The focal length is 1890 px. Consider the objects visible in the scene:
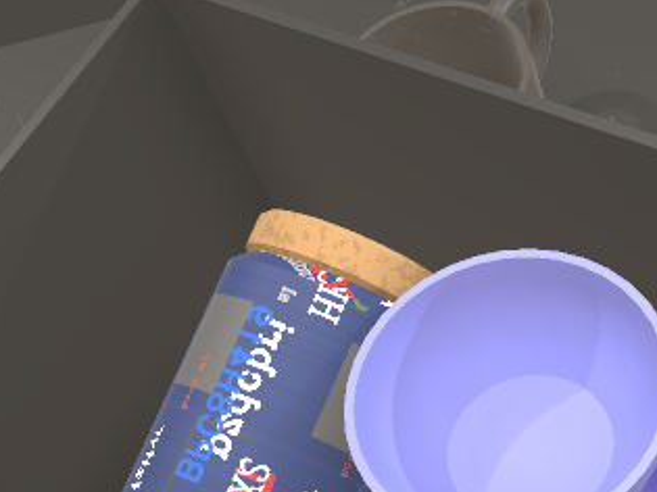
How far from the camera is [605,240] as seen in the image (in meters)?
0.64

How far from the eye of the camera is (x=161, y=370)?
0.76 metres

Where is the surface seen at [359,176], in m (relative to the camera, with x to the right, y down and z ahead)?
(0.012, -0.026, 0.717)

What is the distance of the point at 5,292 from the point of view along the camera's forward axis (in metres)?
0.67

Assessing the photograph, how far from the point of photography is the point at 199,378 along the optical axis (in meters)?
0.60

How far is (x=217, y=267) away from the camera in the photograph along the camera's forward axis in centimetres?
77.1

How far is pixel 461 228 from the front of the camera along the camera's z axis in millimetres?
702

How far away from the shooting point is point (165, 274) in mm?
744

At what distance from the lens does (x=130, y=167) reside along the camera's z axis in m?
0.71

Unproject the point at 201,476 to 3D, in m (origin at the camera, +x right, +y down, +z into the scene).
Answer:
(-0.039, 0.071, 0.583)

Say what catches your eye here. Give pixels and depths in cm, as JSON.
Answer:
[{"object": "jar", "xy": [265, 430], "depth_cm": 58.3}, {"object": "bowl", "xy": [512, 401], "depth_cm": 60.1}]
